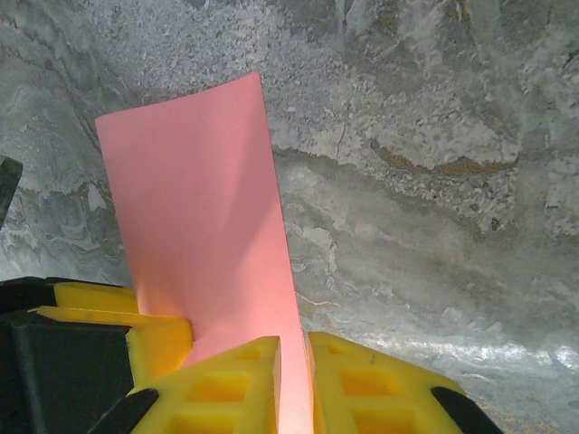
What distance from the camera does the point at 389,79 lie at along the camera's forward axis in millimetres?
105

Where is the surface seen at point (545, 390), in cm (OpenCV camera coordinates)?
(7.1, 4.8, 9.7)

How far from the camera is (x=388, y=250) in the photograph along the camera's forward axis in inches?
4.56

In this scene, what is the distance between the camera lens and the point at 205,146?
0.511 feet

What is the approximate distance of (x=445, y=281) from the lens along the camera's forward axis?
0.11m

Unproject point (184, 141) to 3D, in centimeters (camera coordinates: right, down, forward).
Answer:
(-4.9, -3.5, 16.3)

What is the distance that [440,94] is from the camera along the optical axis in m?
0.10

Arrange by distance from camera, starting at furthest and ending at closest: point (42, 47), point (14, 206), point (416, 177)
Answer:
point (14, 206), point (42, 47), point (416, 177)

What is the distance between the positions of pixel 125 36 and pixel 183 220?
9.6 centimetres

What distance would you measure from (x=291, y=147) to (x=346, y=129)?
0.90 inches

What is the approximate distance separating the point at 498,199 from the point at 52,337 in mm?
150

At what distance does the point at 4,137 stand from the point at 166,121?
0.23 m

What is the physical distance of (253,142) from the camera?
140mm

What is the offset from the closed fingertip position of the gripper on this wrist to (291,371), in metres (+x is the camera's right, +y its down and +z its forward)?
(-0.001, 0.031, 0.059)

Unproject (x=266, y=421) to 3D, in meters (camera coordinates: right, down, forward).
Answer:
(-0.004, 0.035, 0.059)

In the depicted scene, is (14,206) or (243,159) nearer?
(243,159)

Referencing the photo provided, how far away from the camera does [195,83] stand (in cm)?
15.1

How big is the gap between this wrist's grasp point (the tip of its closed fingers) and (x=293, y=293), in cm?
5.0

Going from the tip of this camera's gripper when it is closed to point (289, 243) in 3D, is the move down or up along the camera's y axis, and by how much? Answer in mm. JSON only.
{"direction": "up", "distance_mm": 25}

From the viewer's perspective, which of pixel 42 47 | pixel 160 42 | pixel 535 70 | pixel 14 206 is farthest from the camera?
pixel 14 206

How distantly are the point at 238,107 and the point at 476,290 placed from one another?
0.350 feet

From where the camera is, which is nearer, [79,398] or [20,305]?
[79,398]

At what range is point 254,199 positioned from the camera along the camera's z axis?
0.14 meters

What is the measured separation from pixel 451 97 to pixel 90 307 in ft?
0.62

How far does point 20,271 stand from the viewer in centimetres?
34.3

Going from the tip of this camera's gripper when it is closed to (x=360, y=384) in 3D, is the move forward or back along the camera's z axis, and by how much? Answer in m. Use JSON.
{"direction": "back", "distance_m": 0.022}

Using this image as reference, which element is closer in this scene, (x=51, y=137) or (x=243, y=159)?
(x=243, y=159)
